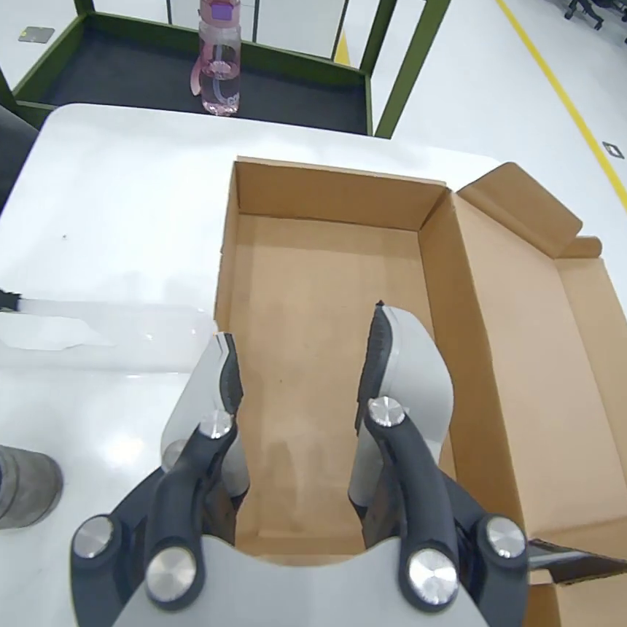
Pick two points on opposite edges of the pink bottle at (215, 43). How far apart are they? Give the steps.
True size ~ 7.4 cm
Edges: (200, 43), (241, 44)
Apparent size = sqrt((241 - 200)**2 + (44 - 43)**2) = 41 px
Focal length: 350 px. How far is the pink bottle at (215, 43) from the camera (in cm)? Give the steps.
Depth = focal length * true size / apparent size = 350 * 7.4 / 41 = 63.2 cm
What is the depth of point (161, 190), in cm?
37.4
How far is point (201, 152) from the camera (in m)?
0.405
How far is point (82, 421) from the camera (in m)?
0.272
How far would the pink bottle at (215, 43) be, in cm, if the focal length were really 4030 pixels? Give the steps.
Depth = focal length * true size / apparent size = 4030 * 7.4 / 41 = 727.4 cm
